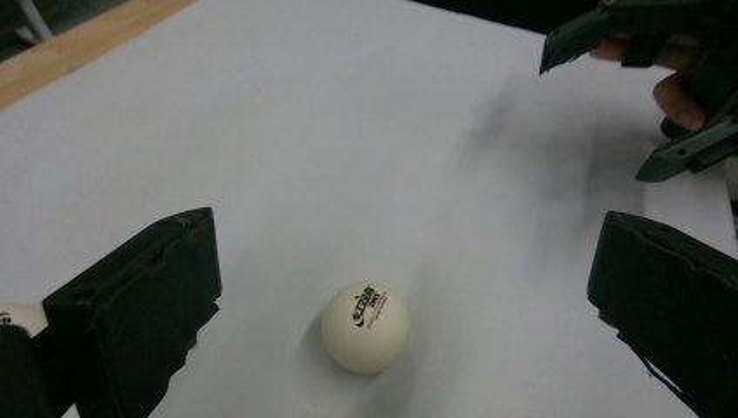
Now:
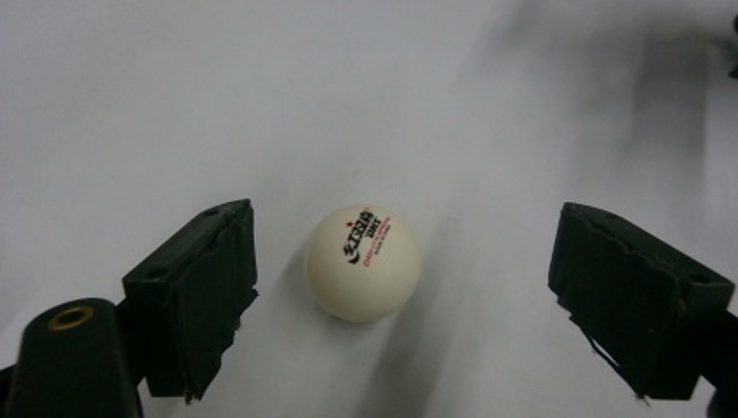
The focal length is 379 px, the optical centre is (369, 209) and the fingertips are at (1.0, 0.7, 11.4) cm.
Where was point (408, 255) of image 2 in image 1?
[401, 320]
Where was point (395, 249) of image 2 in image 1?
[391, 316]
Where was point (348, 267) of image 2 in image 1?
[356, 329]
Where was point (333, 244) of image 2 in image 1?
[344, 312]
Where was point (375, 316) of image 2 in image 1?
[376, 367]
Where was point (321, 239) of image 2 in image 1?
[335, 308]
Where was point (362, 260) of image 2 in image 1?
[366, 324]
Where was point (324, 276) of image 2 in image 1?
[337, 336]
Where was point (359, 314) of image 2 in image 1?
[363, 366]
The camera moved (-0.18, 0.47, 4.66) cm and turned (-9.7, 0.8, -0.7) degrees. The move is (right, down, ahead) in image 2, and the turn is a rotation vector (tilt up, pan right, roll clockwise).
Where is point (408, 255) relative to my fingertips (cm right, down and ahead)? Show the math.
Same point in image 1: (401, 320)
Lens distortion: small
With the camera's turn undone = (401, 320) rotated by (9.7, -0.8, 0.7) degrees = (394, 253)
Disparity in x = 394 - 408 = -14 px
Pixels from centre = 394 - 369 = 25 px
Depth = (focal length · move right - pixels from centre · move ahead) / disparity = (379 · (-0.18) - 25 · 4.66) / (-14) = (-68.22 - 116.5) / (-14) = -184.72 / (-14) = 13.2 cm
Right of the camera = (x - centre x) · depth / focal length = (408 - 369) · 13.2 / 379 = 1.4 cm
Down from the camera = (y - centre y) · depth / focal length = (255 - 209) · 13.2 / 379 = 1.6 cm
From the fingertips = (right, down, depth) - fingertips = (1.4, 1.6, 13.2) - (1.0, 0.7, 11.4) = (0.4, 0.9, 1.8) cm
Between the fingers? maybe
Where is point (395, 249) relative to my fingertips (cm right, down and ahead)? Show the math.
Same point in image 1: (391, 316)
Lens distortion: small
With the camera's turn undone = (391, 316) rotated by (9.7, -0.8, 0.7) degrees = (384, 249)
Disparity in x = 384 - 395 = -11 px
Pixels from centre = 384 - 369 = 15 px
Depth = (focal length · move right - pixels from centre · move ahead) / disparity = (379 · (-0.18) - 15 · 4.66) / (-11) = (-68.22 - 69.9) / (-11) = -138.12 / (-11) = 12.6 cm
Right of the camera = (x - centre x) · depth / focal length = (395 - 369) · 12.6 / 379 = 0.9 cm
Down from the camera = (y - centre y) · depth / focal length = (249 - 209) · 12.6 / 379 = 1.3 cm
From the fingertips = (right, down, depth) - fingertips = (0.9, 1.3, 12.6) - (1.0, 0.7, 11.4) = (-0.1, 0.6, 1.2) cm
Between the fingers? maybe
